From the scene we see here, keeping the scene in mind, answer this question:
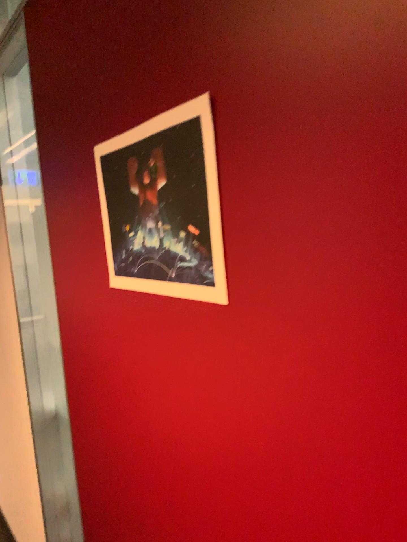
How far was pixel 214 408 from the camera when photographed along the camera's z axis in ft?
2.21

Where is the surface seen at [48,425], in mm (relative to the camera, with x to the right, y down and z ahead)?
(-579, 605, 1697)

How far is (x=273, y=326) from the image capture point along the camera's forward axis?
0.55m

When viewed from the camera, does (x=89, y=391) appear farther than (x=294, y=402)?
Yes

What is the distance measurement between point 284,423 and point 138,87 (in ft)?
1.83

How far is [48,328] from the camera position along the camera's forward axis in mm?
1636

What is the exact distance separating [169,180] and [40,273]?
1.07 metres

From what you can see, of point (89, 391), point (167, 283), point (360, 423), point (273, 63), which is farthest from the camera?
point (89, 391)

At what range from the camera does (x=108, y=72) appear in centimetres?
82

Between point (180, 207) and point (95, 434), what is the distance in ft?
2.29

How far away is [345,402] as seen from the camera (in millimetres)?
472

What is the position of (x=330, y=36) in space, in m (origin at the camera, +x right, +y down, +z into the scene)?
(0.12, -0.22, 0.43)

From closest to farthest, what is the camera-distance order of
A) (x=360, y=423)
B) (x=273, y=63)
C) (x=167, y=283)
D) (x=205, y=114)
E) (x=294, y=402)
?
(x=360, y=423) < (x=273, y=63) < (x=294, y=402) < (x=205, y=114) < (x=167, y=283)

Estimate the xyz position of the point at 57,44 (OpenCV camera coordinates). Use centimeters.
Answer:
(-32, -49, 100)

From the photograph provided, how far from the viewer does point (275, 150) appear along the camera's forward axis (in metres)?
0.51

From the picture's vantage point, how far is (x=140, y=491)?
3.06 feet

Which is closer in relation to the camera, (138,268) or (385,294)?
(385,294)

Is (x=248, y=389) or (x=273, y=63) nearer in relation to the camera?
(x=273, y=63)

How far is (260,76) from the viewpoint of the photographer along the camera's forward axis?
51 cm

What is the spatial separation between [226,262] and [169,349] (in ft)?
0.76

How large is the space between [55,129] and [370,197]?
0.88 meters

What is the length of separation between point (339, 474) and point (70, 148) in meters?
0.85

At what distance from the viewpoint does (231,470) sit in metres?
0.66
